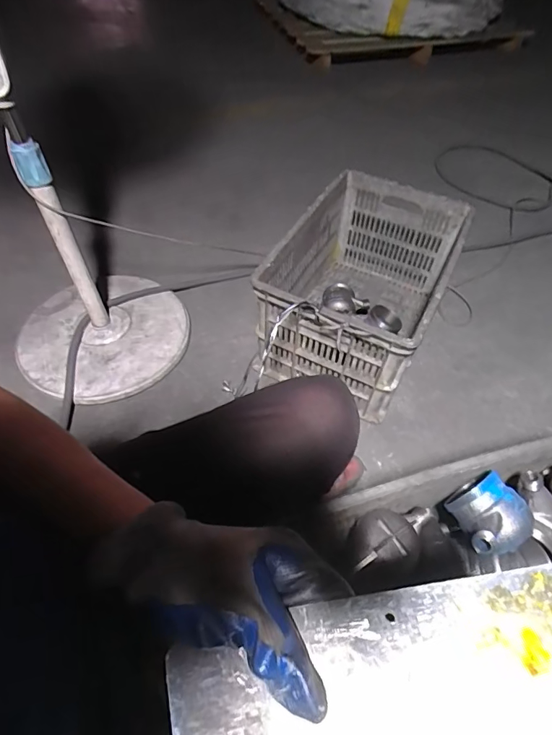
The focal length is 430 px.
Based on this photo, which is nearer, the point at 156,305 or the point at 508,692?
the point at 508,692

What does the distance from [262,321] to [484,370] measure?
53.1 cm

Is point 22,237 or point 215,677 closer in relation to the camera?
point 215,677

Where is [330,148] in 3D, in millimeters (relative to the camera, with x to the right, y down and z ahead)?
(180, -724, 1419)

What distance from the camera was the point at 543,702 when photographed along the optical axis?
0.199 metres

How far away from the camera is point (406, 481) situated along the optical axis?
55.2 cm

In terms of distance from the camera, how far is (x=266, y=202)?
4.483 feet

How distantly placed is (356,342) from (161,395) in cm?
45.0

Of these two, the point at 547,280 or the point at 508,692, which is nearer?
the point at 508,692

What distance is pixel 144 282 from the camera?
3.556 ft

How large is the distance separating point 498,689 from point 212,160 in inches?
55.42

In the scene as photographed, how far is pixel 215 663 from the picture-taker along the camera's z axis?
0.731 ft

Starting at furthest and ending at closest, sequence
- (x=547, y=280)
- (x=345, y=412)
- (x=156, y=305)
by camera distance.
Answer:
(x=547, y=280) > (x=156, y=305) > (x=345, y=412)

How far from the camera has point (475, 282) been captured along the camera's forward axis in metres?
1.148

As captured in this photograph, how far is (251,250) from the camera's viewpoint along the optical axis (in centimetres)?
109.1

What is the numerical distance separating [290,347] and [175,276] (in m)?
0.464

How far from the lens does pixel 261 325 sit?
0.868 meters

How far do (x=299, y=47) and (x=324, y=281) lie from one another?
1124mm

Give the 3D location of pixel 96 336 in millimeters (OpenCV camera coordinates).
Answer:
(-398, -70, 953)

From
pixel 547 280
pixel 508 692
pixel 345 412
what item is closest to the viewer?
pixel 508 692

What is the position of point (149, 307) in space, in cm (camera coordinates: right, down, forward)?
(-30.2, -14.2, 102.4)

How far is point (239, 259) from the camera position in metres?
1.117

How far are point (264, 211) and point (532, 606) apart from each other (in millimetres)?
1339
